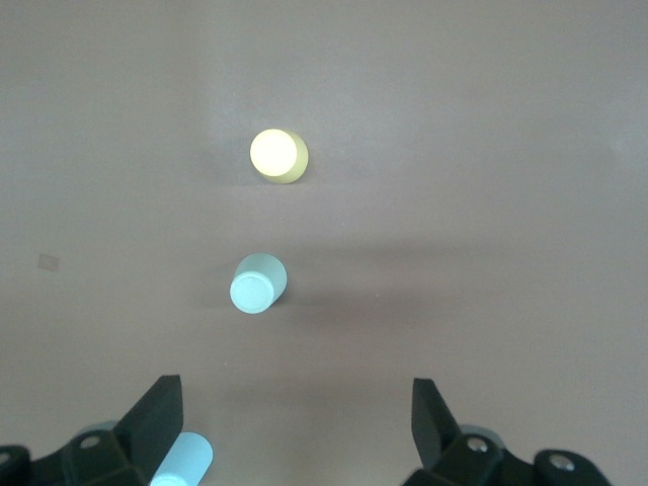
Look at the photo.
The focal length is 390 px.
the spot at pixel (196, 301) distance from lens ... 585 millimeters
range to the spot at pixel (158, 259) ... 576 millimeters
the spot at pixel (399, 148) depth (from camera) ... 549 millimeters
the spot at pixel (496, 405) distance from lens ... 605 millimeters
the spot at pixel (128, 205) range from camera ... 564 millimeters
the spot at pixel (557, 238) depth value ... 565 millimeters
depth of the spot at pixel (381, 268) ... 575 millimeters
